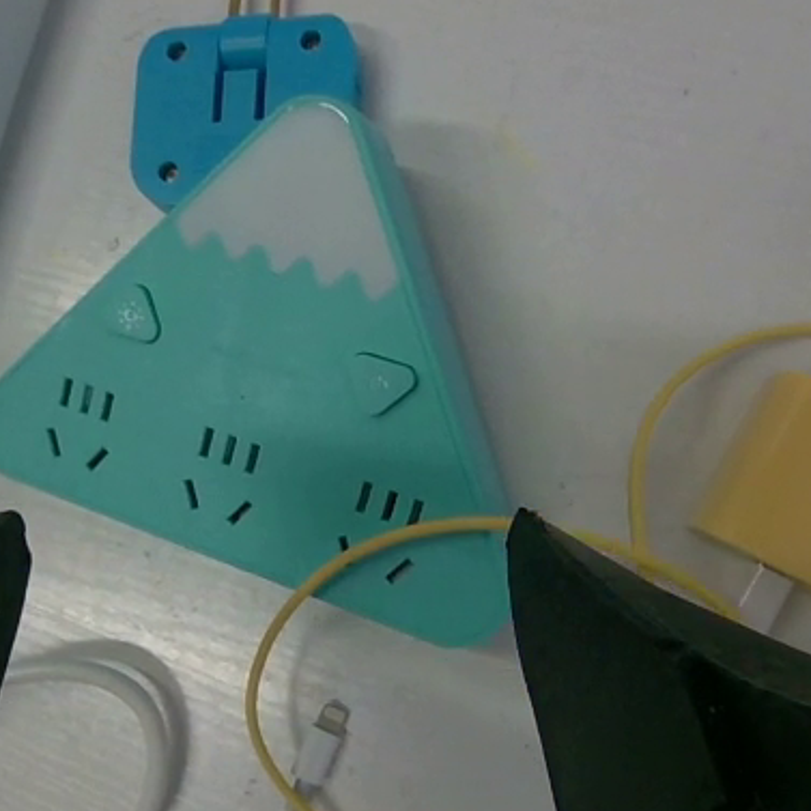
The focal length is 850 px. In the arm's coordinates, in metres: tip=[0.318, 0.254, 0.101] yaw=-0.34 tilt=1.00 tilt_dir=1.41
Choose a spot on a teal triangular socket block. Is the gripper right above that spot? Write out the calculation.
Teal triangular socket block: pixel (254, 396)
Where the gripper would land: (336, 530)
Offset right in the image ≈ -0.019 m
Offset up in the image ≈ 0.033 m
Image right, in the arm's axes = (cos(yaw), sin(yaw)) = (cos(-0.34), sin(-0.34)) = (0.943, -0.333)
Image up, in the arm's axes = (-sin(yaw), cos(yaw)) = (0.333, 0.943)
Move = offset right × image right + offset up × image up = -0.019 × (0.943, -0.333) + 0.033 × (0.333, 0.943) = (-0.007, 0.037) m
New position = tip + move = (0.318, 0.254) + (-0.007, 0.037) = (0.311, 0.291) m
Length of the move = √((-0.007)² + 0.037²) = 0.038 m
Lined up (within 0.02 m)? 0.038 ≥ 0.02, so no
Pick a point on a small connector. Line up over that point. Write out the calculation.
Small connector: pixel (211, 80)
Where the gripper would land: (336, 530)
Offset right in the image ≈ -0.039 m
Offset up in the image ≈ 0.126 m
Image right, in the arm's axes = (cos(yaw), sin(yaw)) = (cos(-0.34), sin(-0.34)) = (0.943, -0.333)
Image up, in the arm's axes = (-sin(yaw), cos(yaw)) = (0.333, 0.943)
Move = offset right × image right + offset up × image up = -0.039 × (0.943, -0.333) + 0.126 × (0.333, 0.943) = (0.005, 0.132) m
New position = tip + move = (0.318, 0.254) + (0.005, 0.132) = (0.323, 0.386) m
Length of the move = √(0.005² + 0.132²) = 0.132 m
Already lined up (within 0.02 m)? 0.132 ≥ 0.02, so no
